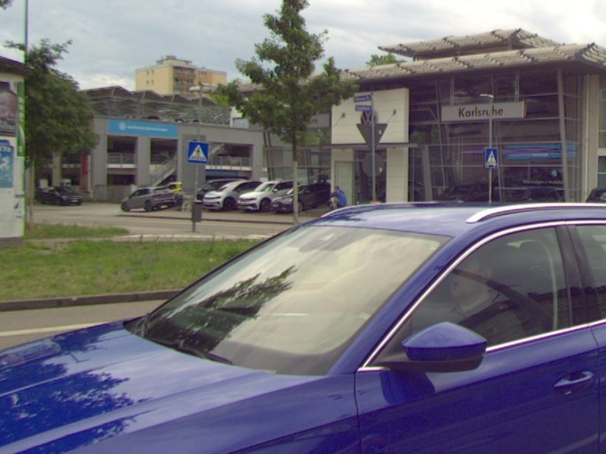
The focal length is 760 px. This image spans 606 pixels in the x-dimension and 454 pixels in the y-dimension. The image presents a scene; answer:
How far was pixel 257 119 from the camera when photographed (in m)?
16.8

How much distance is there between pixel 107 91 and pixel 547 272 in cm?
7340

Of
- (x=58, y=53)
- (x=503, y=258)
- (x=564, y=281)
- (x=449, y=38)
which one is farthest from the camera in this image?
(x=449, y=38)

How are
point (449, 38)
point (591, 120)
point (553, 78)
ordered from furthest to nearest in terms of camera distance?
1. point (449, 38)
2. point (553, 78)
3. point (591, 120)

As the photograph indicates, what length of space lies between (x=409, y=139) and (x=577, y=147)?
8527 millimetres

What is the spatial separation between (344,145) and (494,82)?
8307mm

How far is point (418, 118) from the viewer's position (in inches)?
1577

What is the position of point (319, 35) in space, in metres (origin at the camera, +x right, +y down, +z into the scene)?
(0.42, -4.14, 17.06)

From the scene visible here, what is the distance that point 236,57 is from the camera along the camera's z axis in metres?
17.5

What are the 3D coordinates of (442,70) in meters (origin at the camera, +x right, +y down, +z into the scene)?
(6.96, -7.43, 36.59)

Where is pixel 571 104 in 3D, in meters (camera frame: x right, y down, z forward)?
(13.30, -5.80, 35.66)

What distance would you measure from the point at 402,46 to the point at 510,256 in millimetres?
46699

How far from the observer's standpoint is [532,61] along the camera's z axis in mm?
32815

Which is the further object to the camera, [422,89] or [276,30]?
[422,89]

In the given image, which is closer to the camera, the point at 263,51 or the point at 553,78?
the point at 263,51

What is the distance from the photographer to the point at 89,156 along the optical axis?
228 ft

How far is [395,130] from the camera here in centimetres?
3915

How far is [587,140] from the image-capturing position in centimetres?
3504

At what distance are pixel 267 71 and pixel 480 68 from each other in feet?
67.7

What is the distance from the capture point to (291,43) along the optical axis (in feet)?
55.1

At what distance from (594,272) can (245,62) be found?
14.4 meters

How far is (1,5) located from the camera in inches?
1141

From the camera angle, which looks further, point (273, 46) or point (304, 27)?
point (304, 27)
